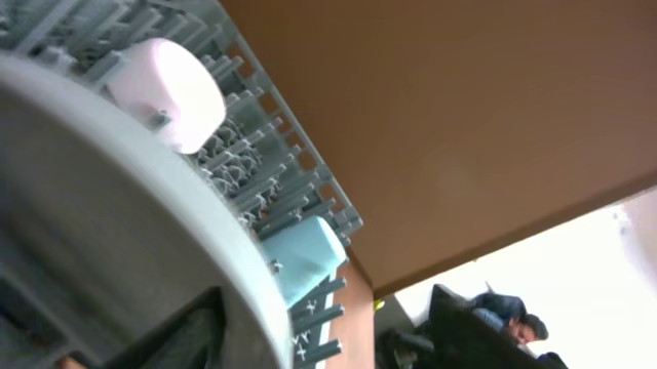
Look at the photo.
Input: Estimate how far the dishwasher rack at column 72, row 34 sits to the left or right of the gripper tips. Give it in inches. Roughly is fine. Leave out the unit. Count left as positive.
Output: +10
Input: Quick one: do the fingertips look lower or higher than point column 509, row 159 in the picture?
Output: lower
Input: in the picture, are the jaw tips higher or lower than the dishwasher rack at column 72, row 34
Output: lower
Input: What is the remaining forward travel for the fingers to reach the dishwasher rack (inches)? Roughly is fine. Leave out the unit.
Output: 11
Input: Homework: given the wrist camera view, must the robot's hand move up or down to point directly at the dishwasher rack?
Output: up
